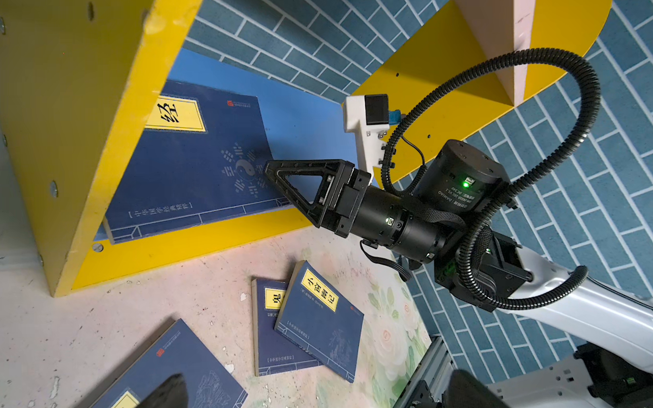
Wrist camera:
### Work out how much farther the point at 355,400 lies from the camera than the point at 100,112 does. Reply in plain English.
It's 13.7 inches farther away.

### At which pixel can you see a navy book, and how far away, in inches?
192,165, 9.6 inches

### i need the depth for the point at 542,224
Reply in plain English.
About 26.3 inches from the camera.

